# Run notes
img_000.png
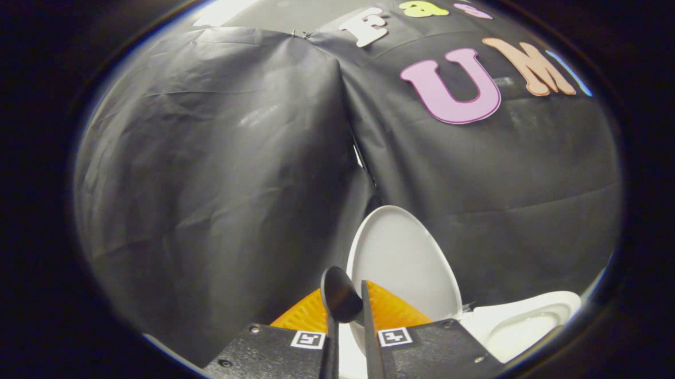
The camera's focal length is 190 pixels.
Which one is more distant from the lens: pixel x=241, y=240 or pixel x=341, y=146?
pixel x=341, y=146
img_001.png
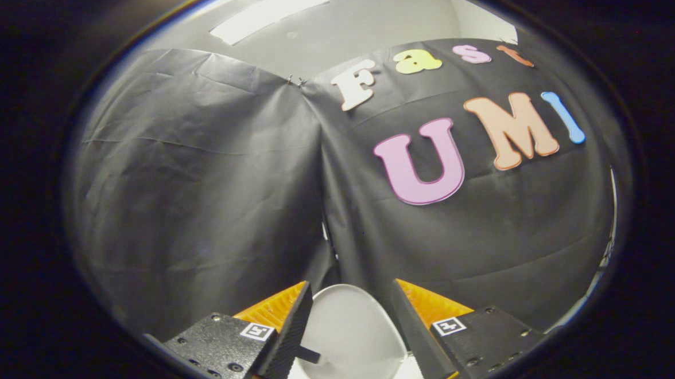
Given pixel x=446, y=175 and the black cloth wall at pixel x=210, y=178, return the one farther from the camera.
pixel x=446, y=175
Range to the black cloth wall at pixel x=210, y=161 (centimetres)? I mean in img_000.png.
32
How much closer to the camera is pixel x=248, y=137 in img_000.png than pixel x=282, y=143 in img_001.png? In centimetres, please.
31
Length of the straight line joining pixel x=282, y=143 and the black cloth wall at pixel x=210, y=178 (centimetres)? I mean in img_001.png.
33
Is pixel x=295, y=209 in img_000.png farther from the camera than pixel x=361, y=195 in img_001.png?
No
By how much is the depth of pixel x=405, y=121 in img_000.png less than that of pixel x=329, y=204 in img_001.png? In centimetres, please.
14
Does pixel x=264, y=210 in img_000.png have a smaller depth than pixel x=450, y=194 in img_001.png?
Yes
